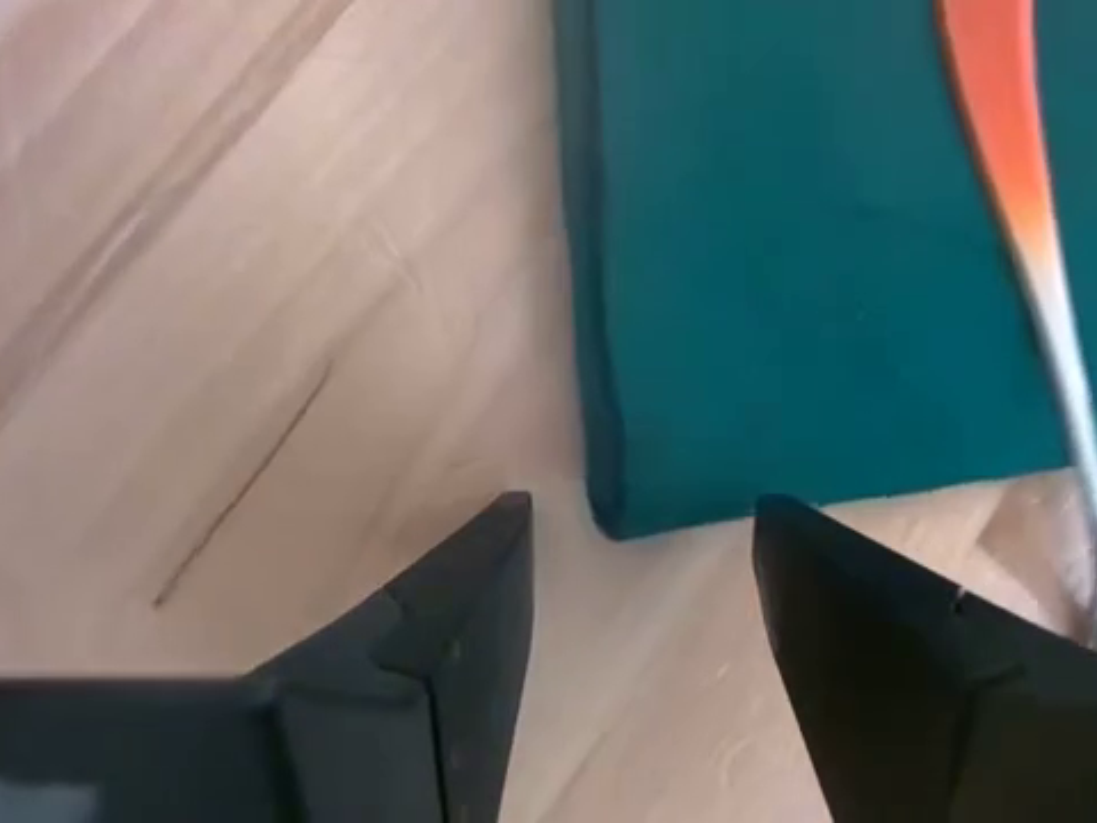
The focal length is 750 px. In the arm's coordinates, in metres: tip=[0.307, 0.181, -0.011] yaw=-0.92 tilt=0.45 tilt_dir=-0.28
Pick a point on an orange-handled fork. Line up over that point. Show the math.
Orange-handled fork: pixel (986, 72)
Spot straight below the gripper: (630, 536)
Error right in the image ≈ 0.060 m
Error up in the image ≈ 0.072 m
Image right, in the arm's axes = (cos(yaw), sin(yaw)) = (cos(-0.92), sin(-0.92)) = (0.606, -0.796)
Image up, in the arm's axes = (-sin(yaw), cos(yaw)) = (0.796, 0.606)
Move = error right · image right + error up · image up = 0.060 · (0.606, -0.796) + 0.072 · (0.796, 0.606) = (0.094, -0.004) m
New position = tip + move = (0.307, 0.181) + (0.094, -0.004) = (0.401, 0.177) m
Length of the move = √(0.094² + (-0.004)²) = 0.094 m
Lined up before the move (within 0.02 m)? 0.094 ≥ 0.02, so no
